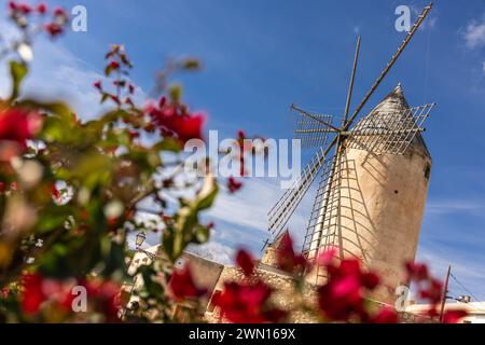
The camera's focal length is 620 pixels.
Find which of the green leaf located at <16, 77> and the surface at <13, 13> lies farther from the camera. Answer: the surface at <13, 13>
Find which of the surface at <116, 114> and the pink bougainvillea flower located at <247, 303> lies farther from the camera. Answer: the surface at <116, 114>
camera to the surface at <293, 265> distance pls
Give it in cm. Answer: 56.1 centimetres
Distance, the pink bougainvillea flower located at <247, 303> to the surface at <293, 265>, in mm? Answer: 114 millimetres
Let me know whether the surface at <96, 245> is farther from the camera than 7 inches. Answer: yes
